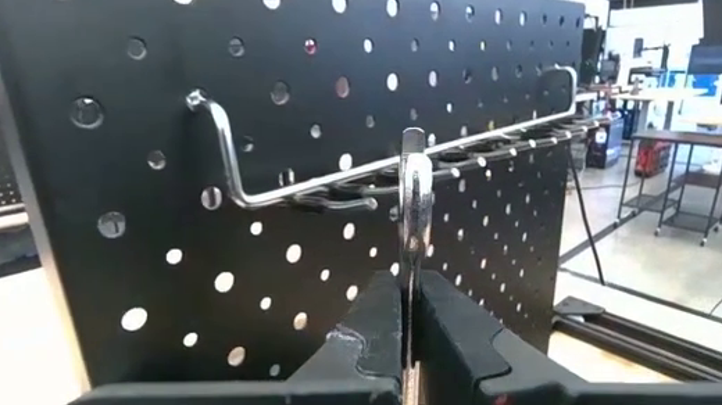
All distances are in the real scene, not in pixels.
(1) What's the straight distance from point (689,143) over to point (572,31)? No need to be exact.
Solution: 3514 millimeters
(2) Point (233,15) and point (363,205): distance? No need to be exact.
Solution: 60 millimeters
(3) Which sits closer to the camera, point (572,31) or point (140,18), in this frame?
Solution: Point (140,18)
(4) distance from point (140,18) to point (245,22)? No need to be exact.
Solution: 27 millimeters
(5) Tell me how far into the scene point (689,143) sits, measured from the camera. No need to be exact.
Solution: 3043 millimeters
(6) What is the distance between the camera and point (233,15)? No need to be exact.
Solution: 119 millimeters
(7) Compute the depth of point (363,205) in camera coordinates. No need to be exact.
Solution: 121 millimeters
